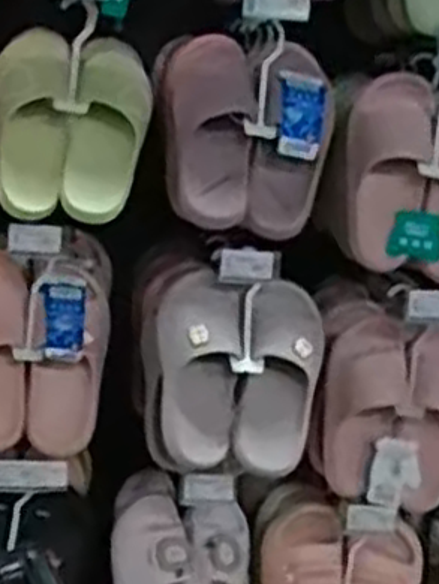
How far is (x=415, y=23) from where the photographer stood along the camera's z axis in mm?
1403

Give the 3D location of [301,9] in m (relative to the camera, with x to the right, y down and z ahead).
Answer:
(0.109, -0.373, 1.319)

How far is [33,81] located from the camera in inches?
52.33

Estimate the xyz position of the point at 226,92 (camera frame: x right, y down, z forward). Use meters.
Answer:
(0.011, -0.278, 1.387)

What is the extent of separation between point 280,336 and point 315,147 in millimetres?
264

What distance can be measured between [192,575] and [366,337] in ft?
1.445

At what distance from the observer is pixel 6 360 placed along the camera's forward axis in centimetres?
137.9

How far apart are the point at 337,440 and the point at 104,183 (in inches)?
20.25

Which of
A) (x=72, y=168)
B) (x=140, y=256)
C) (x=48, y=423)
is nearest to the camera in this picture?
(x=72, y=168)

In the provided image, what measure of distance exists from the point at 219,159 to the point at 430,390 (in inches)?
18.19

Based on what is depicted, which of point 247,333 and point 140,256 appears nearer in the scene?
point 247,333

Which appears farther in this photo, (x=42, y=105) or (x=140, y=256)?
(x=140, y=256)

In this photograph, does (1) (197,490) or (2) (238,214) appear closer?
(2) (238,214)

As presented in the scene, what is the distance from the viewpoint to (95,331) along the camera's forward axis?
1437 mm

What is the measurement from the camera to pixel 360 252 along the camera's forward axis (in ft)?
4.805

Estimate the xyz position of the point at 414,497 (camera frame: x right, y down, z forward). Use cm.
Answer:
(27.7, 29.4, 149.6)

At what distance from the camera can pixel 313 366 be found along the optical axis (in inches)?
53.72

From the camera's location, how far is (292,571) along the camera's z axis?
156.1 centimetres

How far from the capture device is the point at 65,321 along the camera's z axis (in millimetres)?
1434

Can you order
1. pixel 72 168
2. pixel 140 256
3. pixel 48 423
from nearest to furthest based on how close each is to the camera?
pixel 72 168 → pixel 48 423 → pixel 140 256

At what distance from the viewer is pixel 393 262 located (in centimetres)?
146.7

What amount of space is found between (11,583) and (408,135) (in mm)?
903

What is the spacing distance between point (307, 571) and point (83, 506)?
0.397 meters
